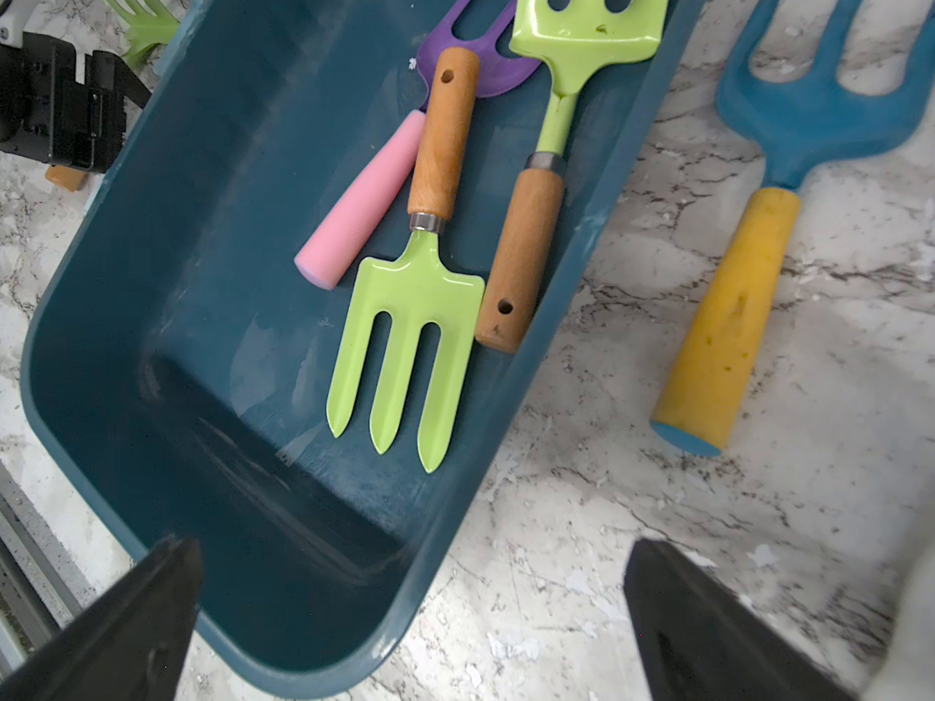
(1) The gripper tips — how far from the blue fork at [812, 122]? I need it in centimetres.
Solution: 22.7 cm.
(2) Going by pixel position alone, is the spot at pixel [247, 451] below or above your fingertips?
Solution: Above.
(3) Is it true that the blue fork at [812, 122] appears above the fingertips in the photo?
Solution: Yes.
